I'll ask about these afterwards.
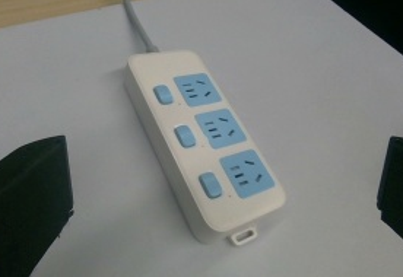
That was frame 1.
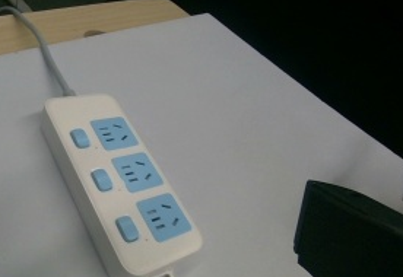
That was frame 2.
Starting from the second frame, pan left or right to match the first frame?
left
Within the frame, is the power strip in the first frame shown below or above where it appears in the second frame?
above
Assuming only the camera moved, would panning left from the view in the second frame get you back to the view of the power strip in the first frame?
yes
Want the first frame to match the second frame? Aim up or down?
up
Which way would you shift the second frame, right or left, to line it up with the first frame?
right
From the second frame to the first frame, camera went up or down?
down
